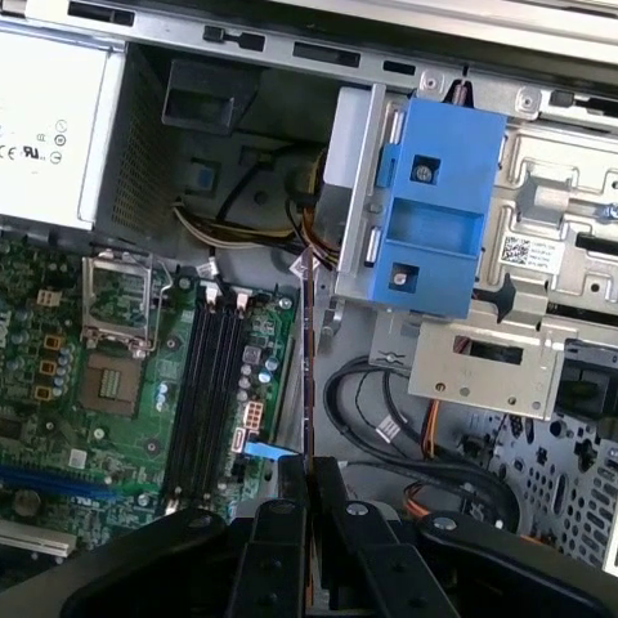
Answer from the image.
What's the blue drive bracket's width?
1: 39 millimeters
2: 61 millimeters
1: 39 millimeters
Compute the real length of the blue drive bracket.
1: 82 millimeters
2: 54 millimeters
1: 82 millimeters
